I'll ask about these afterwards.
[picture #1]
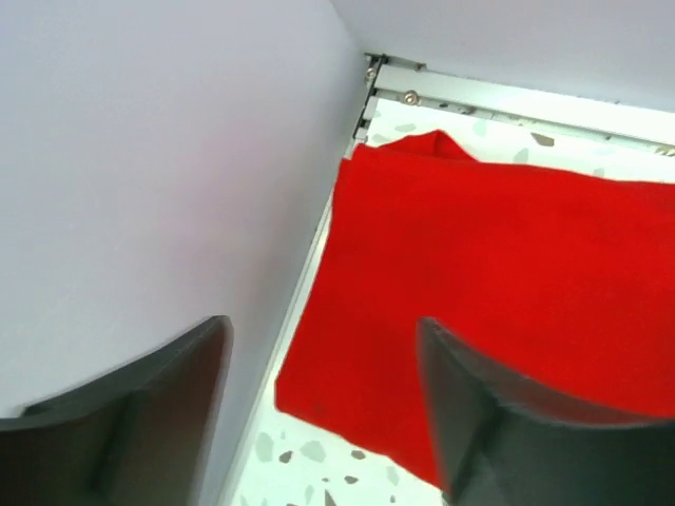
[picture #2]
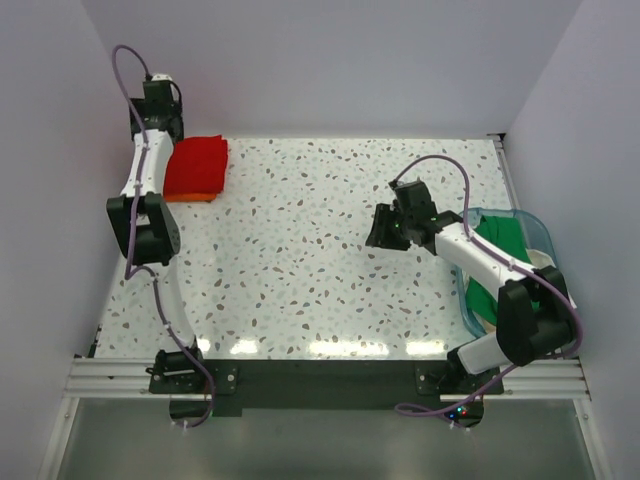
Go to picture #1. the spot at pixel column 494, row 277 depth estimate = 27.5 centimeters
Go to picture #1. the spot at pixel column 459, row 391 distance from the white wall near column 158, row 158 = 19.2 centimeters
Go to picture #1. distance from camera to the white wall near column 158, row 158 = 21.7 centimeters
